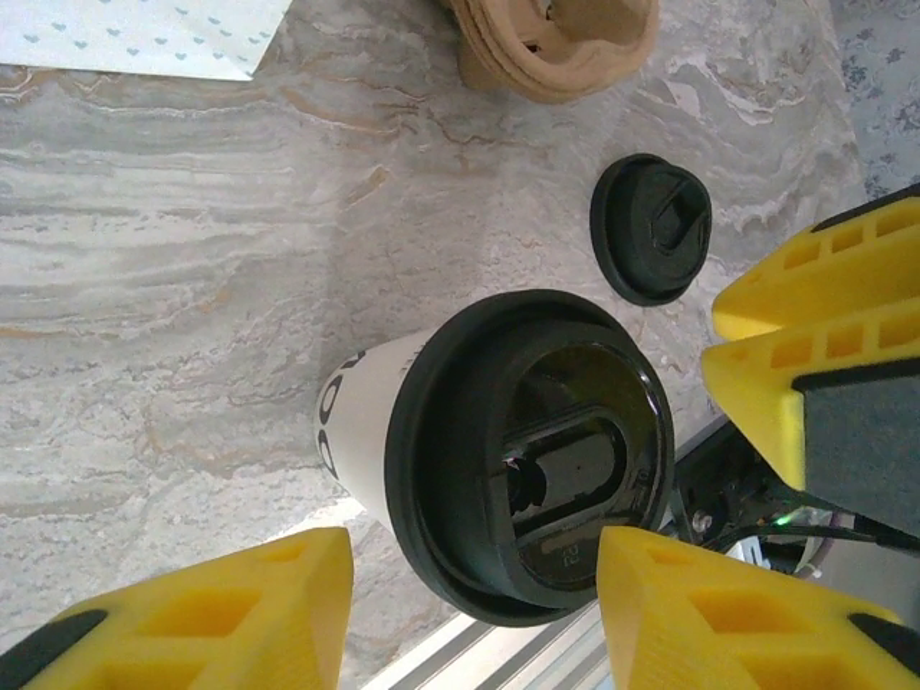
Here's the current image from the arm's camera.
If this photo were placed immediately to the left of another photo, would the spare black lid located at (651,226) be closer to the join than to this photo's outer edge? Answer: yes
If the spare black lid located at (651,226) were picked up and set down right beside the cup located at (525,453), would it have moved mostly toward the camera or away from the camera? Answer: toward the camera
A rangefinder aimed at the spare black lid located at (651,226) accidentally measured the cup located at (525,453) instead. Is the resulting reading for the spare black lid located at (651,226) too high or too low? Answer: too low
